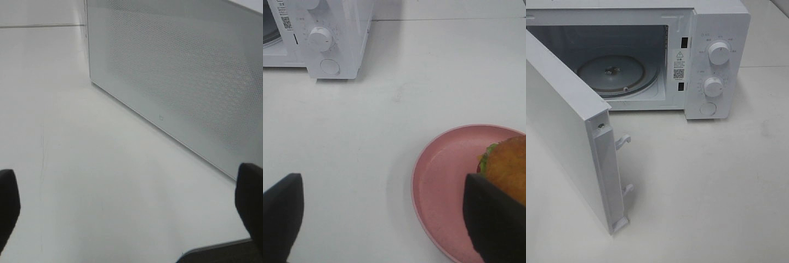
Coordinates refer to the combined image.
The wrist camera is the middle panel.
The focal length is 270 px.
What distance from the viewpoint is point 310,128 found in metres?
0.468

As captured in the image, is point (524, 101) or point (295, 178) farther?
point (524, 101)

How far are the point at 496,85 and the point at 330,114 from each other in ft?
1.018

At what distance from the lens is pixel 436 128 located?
456 mm

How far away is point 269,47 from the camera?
55.0 centimetres

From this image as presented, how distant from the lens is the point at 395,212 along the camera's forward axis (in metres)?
0.367

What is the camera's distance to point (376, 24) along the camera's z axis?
67.9 centimetres

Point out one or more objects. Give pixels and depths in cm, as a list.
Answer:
- pink plate (444, 170): 39.1 cm
- burger (524, 175): 28.2 cm
- worktop (428, 82): 53.1 cm
- microwave (341, 33): 44.7 cm

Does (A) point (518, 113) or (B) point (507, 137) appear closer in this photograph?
(B) point (507, 137)

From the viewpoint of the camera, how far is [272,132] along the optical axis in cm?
46.5

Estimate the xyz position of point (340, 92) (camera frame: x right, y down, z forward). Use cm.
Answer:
(-10.6, -7.6, 52.5)

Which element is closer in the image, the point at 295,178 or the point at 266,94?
the point at 295,178

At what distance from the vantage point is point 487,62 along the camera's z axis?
22.19 inches

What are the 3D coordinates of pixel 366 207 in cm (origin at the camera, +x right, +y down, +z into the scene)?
(-3.7, 10.2, 37.3)

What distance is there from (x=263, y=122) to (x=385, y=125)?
0.711 ft

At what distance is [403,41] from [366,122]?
256 mm

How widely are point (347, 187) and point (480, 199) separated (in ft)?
1.011

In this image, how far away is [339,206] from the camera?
0.375 metres
